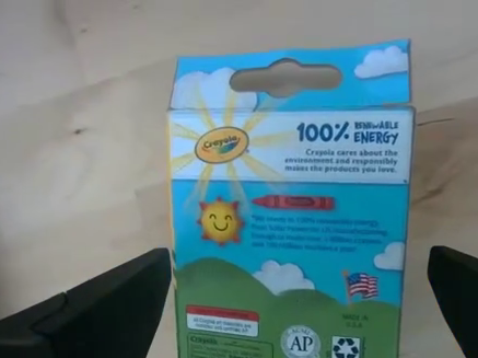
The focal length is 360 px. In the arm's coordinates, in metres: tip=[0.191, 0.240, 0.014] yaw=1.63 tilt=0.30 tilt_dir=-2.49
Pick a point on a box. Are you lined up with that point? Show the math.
Box: at (291, 219)
Going straight down, the gripper lands at: (304, 262)
Offset right in the image ~ -0.002 m
Offset up in the image ~ 0.015 m
Image right, in the arm's axes = (cos(yaw), sin(yaw)) = (cos(1.63), sin(1.63)) = (-0.059, 0.998)
Image up, in the arm's axes = (-sin(yaw), cos(yaw)) = (-0.998, -0.059)
Move = offset right * image right + offset up * image up = -0.002 * (-0.059, 0.998) + 0.015 * (-0.998, -0.059) = (-0.015, -0.003) m
Target = tip + move = (0.191, 0.240) + (-0.015, -0.003) = (0.176, 0.237) m
Length of the move = sqrt((-0.015)**2 + (-0.003)**2) = 0.015 m
Lined up (within 0.02 m)? 0.015 < 0.02, so yes
